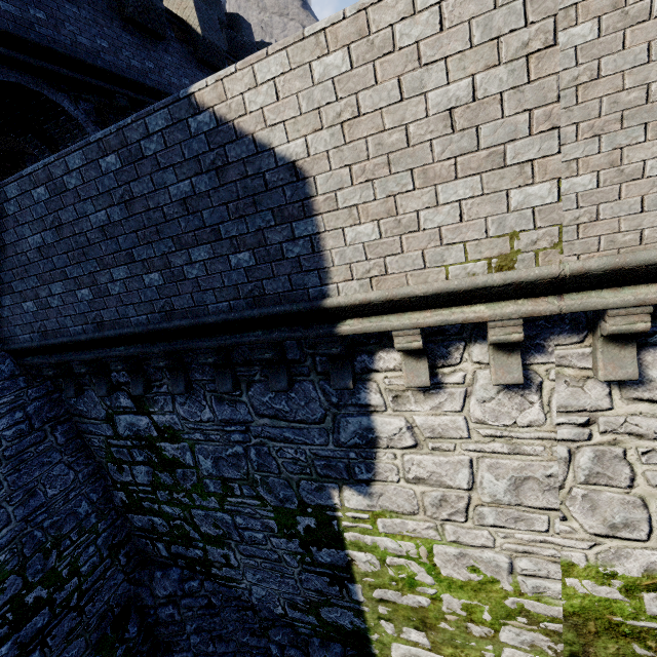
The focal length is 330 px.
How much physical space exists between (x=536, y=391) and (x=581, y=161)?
2.43 metres

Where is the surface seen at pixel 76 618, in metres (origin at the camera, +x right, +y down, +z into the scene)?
(-5.45, 6.27, 7.10)

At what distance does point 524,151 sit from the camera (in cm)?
273

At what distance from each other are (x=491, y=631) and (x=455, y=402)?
4273 millimetres

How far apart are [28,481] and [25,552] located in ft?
4.35

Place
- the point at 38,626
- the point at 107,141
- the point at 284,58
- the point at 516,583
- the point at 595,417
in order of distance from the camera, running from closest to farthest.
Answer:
the point at 284,58 → the point at 595,417 → the point at 107,141 → the point at 516,583 → the point at 38,626

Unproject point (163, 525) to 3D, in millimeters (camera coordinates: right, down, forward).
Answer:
(-3840, 4582, 7656)

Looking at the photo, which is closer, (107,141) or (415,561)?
(107,141)

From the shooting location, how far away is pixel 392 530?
5.32 metres

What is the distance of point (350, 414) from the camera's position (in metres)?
4.82

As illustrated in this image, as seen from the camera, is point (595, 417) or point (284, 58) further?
point (595, 417)

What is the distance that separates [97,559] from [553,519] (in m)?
9.36

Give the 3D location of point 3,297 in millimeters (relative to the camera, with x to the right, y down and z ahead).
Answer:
(-5803, -559, 5867)

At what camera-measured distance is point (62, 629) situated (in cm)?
685

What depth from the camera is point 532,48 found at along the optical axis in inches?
98.5

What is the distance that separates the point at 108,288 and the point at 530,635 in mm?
8381

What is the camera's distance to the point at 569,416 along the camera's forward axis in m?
3.81

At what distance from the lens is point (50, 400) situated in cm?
706

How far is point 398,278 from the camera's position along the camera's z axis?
11.2 ft

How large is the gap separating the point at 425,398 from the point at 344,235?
238cm

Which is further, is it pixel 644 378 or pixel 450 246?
pixel 644 378

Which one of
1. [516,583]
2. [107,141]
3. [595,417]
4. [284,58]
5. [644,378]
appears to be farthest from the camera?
[516,583]

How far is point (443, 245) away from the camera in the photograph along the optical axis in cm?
318
